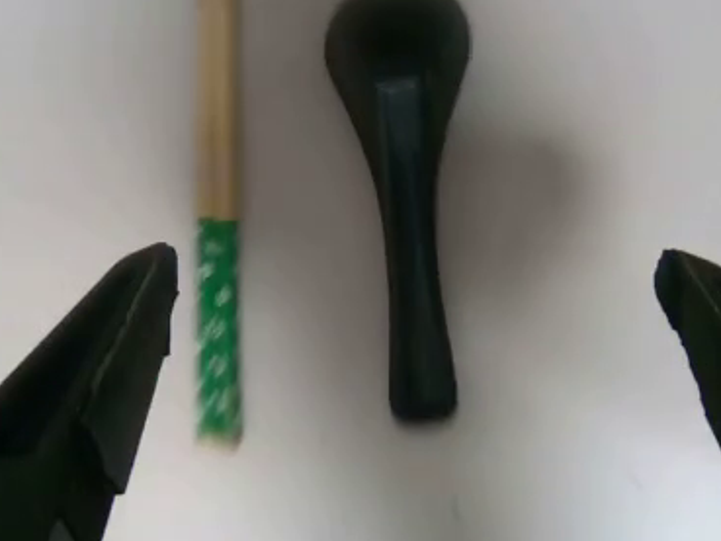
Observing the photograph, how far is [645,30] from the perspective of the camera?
0.671 ft

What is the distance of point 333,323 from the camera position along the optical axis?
214 mm

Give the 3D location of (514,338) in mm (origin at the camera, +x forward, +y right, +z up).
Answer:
(208, 51, -23)

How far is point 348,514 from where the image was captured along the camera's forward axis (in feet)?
0.691

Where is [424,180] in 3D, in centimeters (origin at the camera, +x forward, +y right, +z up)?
(19.5, 2.0, 2.8)

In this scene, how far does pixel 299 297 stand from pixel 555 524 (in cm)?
11.3

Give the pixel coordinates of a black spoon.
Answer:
[409, 165]

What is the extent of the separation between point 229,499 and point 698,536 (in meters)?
0.155

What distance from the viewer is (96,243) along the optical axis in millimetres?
222

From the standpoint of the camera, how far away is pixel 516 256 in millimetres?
209

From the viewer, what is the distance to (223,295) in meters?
0.209

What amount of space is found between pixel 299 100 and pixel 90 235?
3.40 inches

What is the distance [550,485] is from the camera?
0.671 ft

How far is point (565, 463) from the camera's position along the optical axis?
20.4cm

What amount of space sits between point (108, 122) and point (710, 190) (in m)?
0.205
